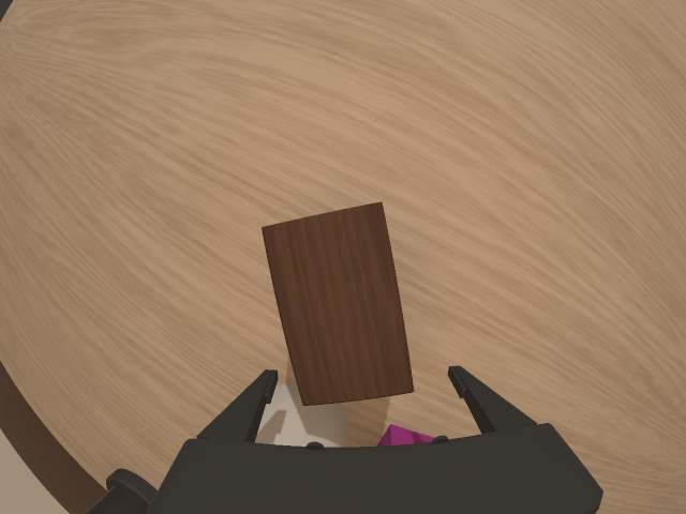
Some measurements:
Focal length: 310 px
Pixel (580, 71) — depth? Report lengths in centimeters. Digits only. 14.5
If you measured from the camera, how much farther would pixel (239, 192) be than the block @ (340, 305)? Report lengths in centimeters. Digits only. 7.1
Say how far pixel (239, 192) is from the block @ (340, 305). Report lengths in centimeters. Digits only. 11.1
